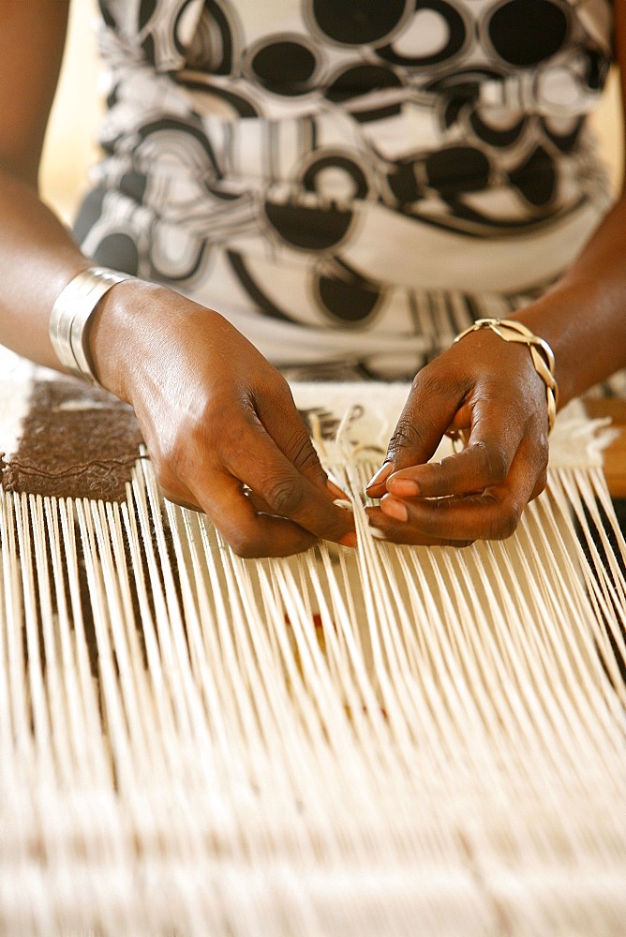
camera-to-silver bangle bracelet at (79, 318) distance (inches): 26.2
